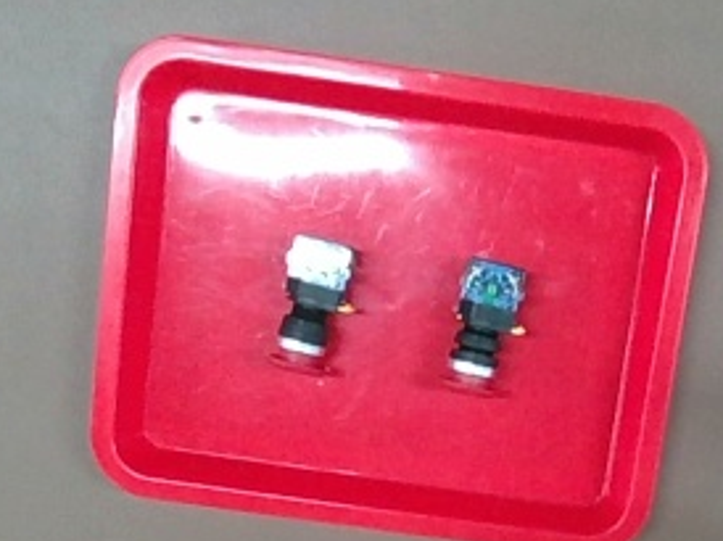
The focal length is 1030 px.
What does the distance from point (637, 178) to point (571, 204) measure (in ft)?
0.136

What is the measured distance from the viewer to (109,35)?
0.629m

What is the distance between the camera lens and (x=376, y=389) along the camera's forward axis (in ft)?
2.038

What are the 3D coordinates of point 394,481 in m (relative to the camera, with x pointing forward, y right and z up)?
(0.621, 0.020, -0.130)

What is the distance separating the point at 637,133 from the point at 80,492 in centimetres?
39.7

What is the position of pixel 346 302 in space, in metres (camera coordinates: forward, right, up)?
(0.610, -0.007, -0.020)

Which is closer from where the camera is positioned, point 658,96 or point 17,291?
point 658,96

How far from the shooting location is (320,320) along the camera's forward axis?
0.597 metres

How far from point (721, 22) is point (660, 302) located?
16.4 cm

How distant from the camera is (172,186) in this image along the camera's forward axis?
2.064 ft

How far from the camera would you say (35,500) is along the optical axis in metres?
0.645

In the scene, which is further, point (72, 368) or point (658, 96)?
point (72, 368)

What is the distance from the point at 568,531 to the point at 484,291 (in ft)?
0.500

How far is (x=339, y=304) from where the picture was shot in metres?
0.595

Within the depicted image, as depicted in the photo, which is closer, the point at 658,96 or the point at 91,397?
the point at 658,96

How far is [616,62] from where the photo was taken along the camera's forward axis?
23.63 inches

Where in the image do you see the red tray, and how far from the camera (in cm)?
(394, 449), 62.1 cm

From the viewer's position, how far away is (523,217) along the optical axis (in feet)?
1.995
